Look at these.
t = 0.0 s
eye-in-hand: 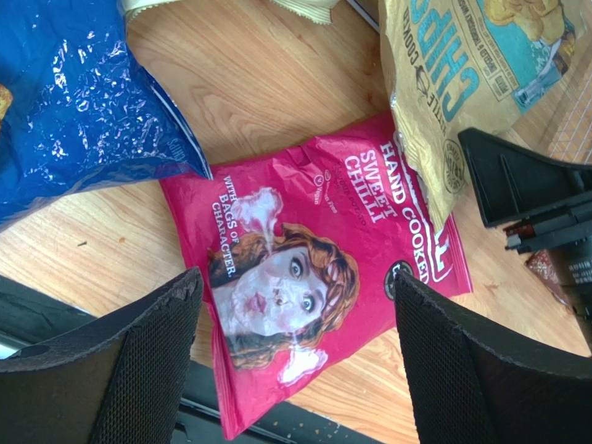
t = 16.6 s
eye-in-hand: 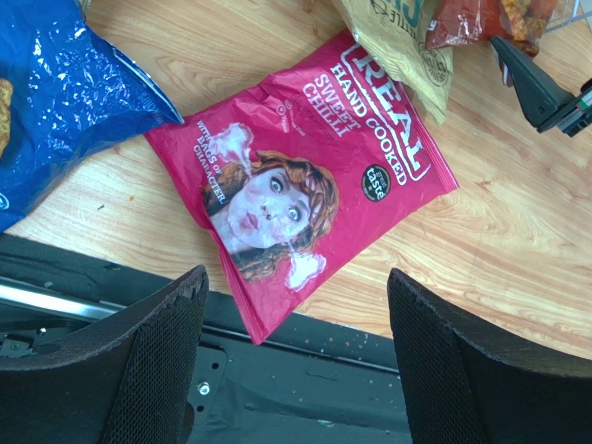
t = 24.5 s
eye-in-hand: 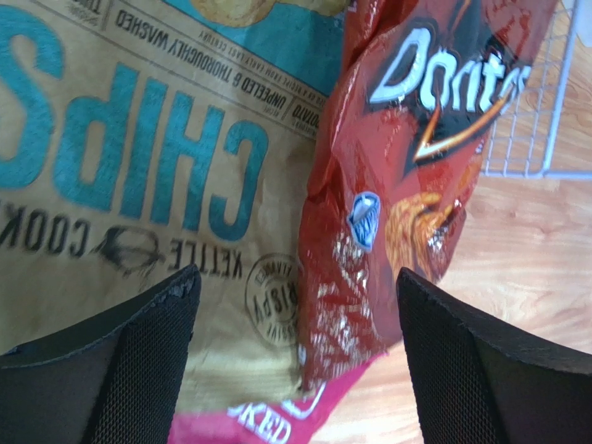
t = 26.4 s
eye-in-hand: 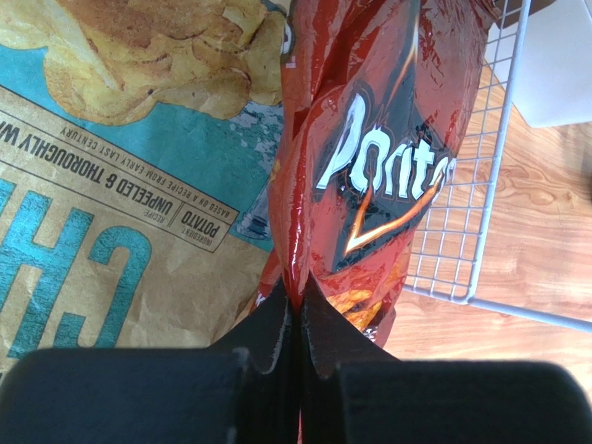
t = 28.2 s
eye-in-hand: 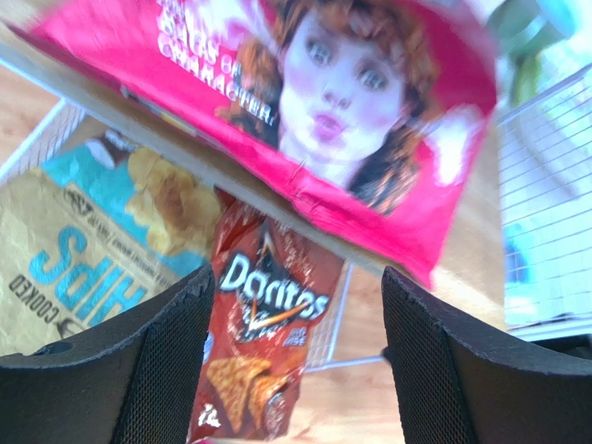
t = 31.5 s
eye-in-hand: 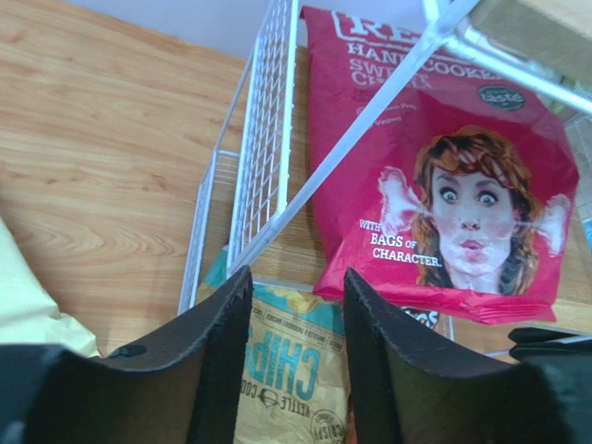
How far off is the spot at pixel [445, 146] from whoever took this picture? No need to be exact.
~25 cm
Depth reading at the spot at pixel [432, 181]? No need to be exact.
~23 cm
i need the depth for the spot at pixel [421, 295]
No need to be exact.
~21 cm
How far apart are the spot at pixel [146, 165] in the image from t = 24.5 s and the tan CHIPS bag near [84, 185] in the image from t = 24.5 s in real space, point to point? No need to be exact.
~2 cm
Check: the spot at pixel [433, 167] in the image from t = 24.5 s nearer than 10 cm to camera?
No
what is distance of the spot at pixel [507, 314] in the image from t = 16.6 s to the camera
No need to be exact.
~50 cm
